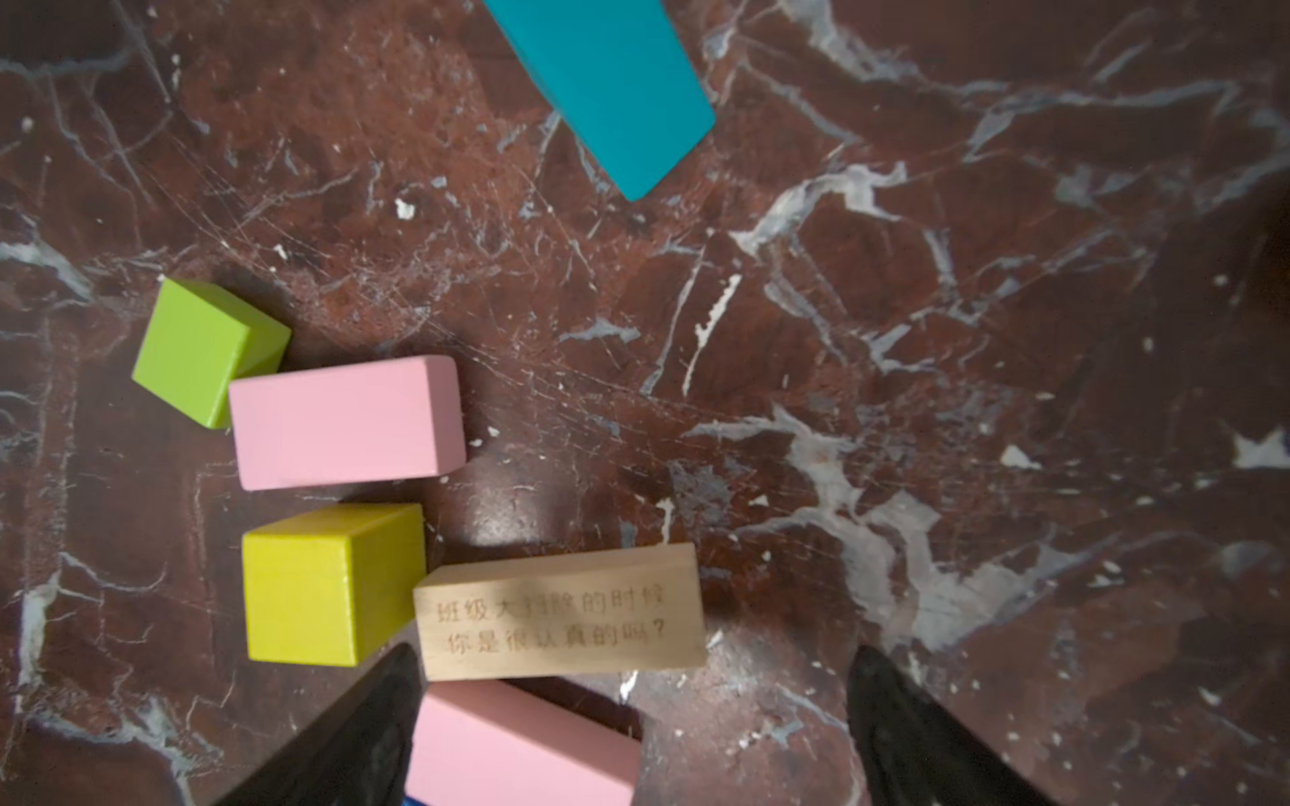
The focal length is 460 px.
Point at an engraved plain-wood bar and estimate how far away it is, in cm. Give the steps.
Pixel: (558, 610)
Edge pixels: (420, 633), (701, 603)
Size in pixels = √((701 − 420)² + (633 − 603)²) = 283 px
Real size ≈ 7.6 cm
Depth = focal length × real size ÷ size in pixels = 460 × 7.6 ÷ 283 = 12.4 cm
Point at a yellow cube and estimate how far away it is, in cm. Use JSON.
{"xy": [328, 583], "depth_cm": 10.9}
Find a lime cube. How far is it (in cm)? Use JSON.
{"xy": [202, 350], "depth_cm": 12.6}
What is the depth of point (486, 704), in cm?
12.8
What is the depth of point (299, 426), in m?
0.123
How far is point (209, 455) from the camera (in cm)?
14.6
